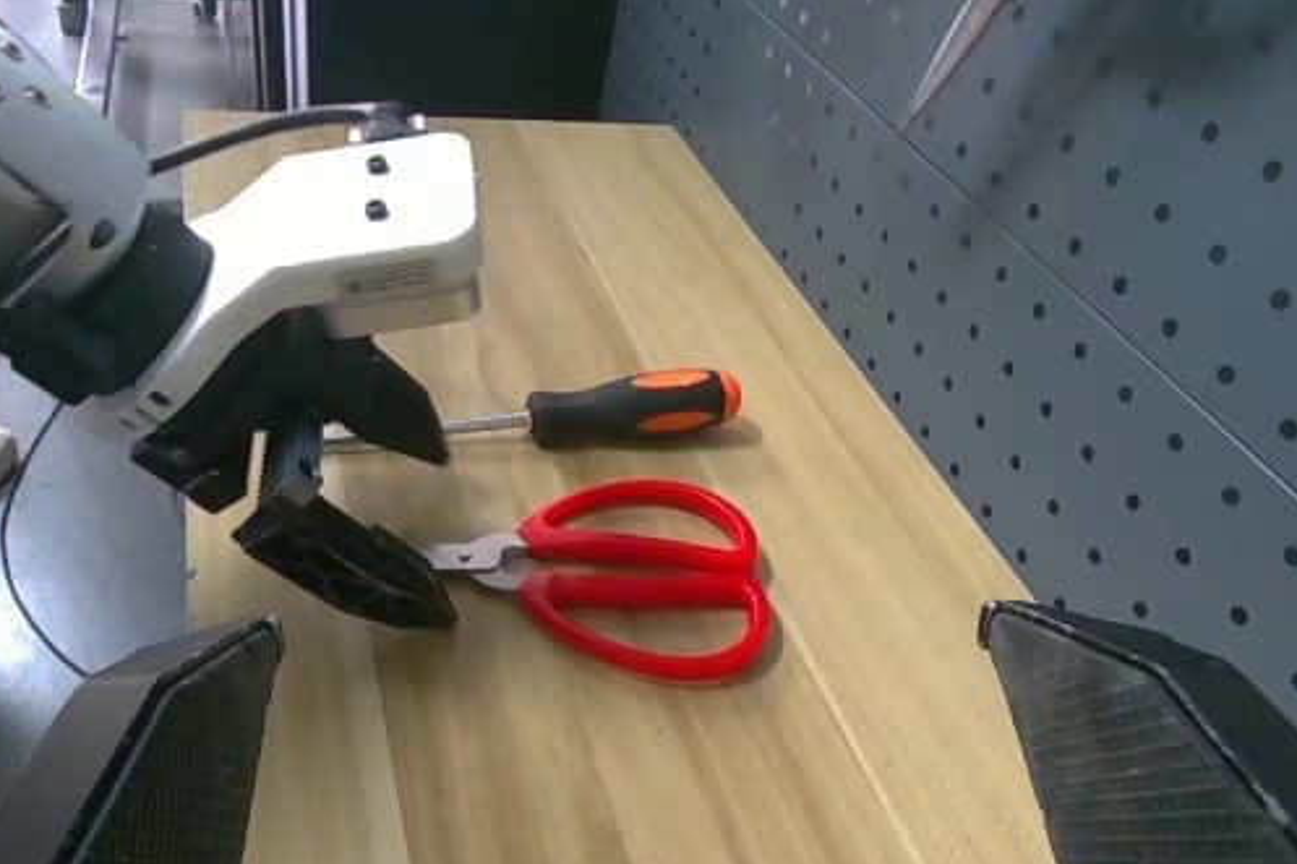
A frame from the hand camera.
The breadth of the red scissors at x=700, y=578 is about 9.3 centimetres.
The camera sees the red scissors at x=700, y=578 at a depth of 34.4 centimetres.
